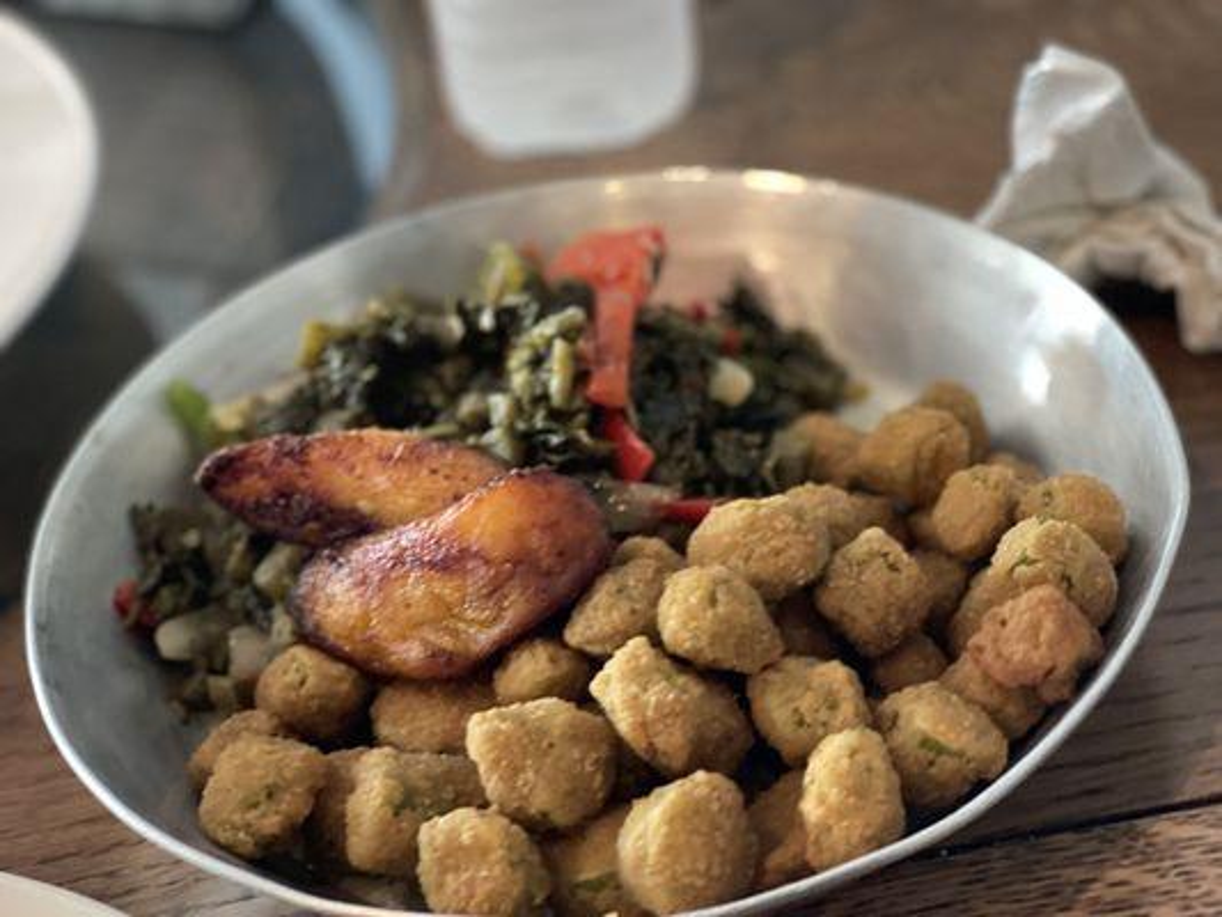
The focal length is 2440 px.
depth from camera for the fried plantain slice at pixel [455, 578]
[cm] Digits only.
46.0
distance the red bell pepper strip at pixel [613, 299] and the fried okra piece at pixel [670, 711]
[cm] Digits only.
14.3
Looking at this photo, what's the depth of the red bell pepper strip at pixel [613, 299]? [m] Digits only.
0.550
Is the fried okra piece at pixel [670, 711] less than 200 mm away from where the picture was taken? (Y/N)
N
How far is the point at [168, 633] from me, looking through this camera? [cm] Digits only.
51.1
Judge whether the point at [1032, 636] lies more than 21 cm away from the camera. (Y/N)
Y
